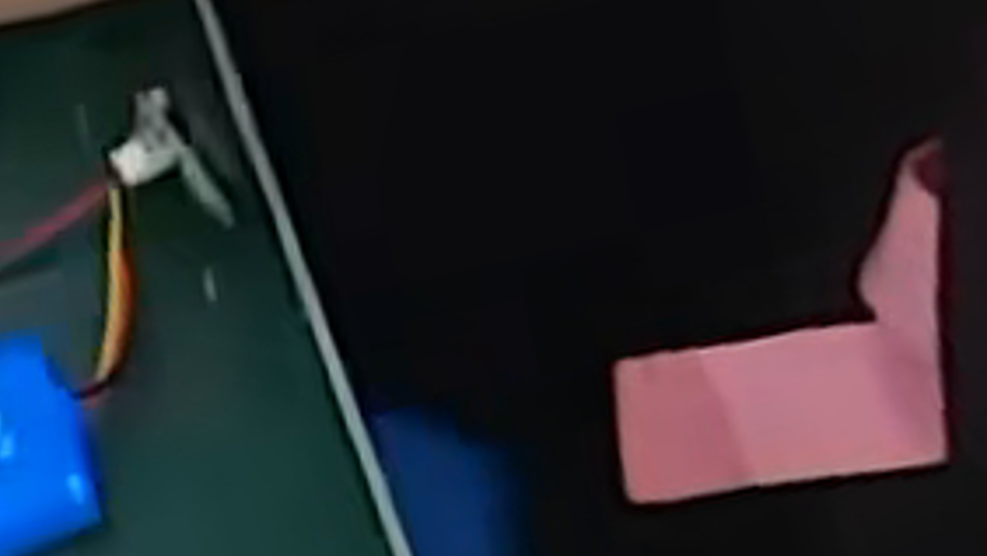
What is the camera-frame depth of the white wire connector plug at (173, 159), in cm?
40.1
